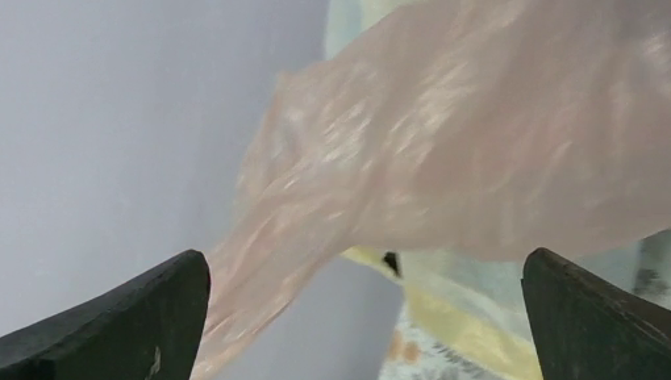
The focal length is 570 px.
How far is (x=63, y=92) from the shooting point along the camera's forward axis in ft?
1.828

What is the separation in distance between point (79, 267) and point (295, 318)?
0.839 feet

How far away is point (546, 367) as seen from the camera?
0.416 ft

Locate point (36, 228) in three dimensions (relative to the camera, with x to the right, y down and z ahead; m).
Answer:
(-0.289, 0.037, 0.565)

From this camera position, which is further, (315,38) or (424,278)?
(315,38)

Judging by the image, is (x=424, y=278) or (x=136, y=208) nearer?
(x=424, y=278)

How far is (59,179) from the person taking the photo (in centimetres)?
56.8

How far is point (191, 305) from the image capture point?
136mm

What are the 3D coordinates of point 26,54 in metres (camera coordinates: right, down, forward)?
(-0.284, -0.125, 0.539)

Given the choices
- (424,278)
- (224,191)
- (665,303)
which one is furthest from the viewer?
(224,191)

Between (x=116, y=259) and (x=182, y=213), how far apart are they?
0.266 feet

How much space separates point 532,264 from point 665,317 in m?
0.047

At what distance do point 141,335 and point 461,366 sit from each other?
1.793 ft

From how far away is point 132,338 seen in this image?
104 millimetres

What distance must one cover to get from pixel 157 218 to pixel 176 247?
0.039 m

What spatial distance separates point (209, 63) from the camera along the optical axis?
617 mm

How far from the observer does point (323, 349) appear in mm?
738

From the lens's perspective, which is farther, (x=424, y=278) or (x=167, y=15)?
(x=167, y=15)

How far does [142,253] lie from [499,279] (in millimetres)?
405

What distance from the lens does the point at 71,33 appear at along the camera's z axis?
1.813 ft

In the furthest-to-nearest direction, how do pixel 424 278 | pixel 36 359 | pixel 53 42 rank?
1. pixel 53 42
2. pixel 424 278
3. pixel 36 359

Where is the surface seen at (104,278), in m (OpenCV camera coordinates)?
(-0.238, 0.091, 0.601)

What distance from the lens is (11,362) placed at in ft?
0.252
